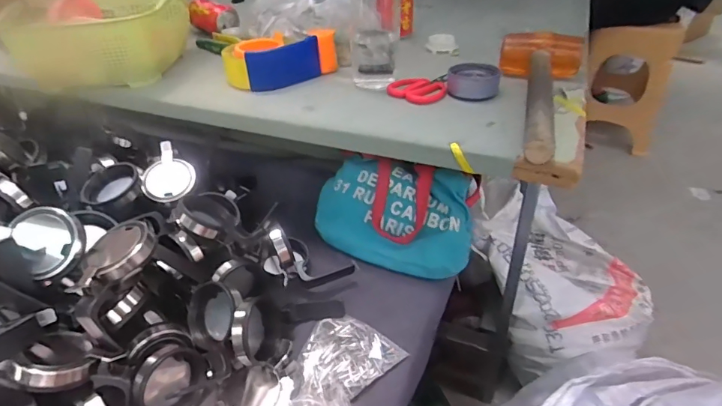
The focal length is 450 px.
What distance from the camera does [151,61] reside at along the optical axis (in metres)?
0.670

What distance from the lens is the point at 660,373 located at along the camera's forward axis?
0.566m

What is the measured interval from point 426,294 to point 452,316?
459mm

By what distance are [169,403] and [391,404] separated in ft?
0.743

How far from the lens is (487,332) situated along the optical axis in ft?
2.946

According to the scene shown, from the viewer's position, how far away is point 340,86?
656mm

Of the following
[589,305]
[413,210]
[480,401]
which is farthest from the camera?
[480,401]

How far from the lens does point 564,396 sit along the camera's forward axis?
1.860ft

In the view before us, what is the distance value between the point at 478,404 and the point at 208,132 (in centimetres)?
76.9

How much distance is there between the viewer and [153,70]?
681mm

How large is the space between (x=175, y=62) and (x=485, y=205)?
62.6 centimetres

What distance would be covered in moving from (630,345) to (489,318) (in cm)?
27.6

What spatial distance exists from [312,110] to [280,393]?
34.5 centimetres

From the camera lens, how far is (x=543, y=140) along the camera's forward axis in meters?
0.455

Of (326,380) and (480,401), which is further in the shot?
(480,401)

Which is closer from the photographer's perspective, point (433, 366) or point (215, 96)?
point (215, 96)

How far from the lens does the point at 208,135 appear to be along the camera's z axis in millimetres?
743

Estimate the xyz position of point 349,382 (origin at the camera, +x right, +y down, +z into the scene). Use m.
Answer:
(-0.012, 0.187, 0.477)

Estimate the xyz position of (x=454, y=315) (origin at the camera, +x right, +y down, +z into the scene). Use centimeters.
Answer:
(20.3, 24.5, 100.1)

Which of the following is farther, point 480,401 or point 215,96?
point 480,401

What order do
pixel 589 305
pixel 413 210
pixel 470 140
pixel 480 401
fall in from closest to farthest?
1. pixel 470 140
2. pixel 413 210
3. pixel 589 305
4. pixel 480 401

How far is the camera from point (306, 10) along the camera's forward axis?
75.9 cm

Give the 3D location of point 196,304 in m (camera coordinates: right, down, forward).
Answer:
(-0.187, 0.116, 0.512)
